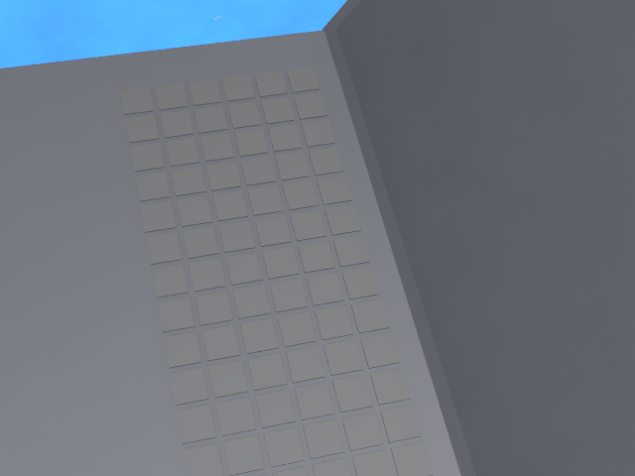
lens-to-laptop seen at [326, 250] distance	496 mm.
lens-to-point at [348, 68] distance	546 mm.
lens-to-point at [539, 371] distance	413 mm.
lens-to-point at [235, 459] distance	437 mm.
